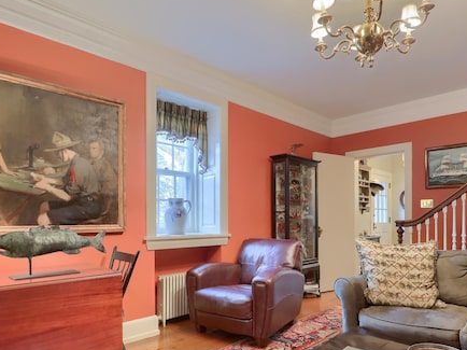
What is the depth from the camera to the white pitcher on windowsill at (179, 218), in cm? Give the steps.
Edge pixels: (181, 198), (172, 235)
Physical span parallel to the image plane ≈ 41.2 cm
Span in pixels = √((181 - 172)² + (235 - 198)²) = 38 px
Focal length ≈ 320 px
Depth = focal length · physical span / span in pixels = 320 · 41.2 / 38 = 346.9 cm
